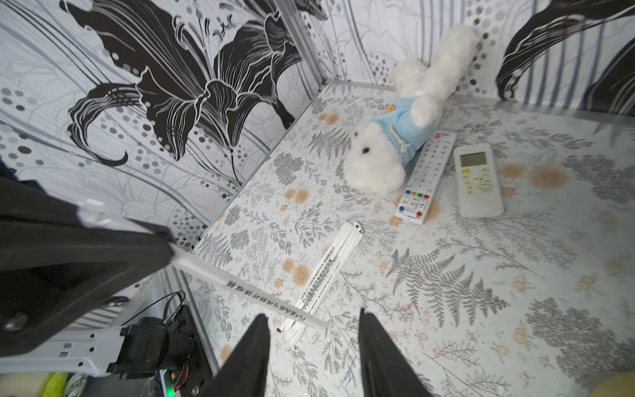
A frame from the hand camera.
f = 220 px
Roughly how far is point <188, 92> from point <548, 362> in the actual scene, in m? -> 0.794 m
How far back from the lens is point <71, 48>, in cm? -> 42.5 cm
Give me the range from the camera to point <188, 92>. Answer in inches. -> 22.4 in
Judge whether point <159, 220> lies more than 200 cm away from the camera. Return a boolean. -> false
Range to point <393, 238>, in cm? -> 39.8 cm
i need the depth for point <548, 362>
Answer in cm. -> 25.3 cm
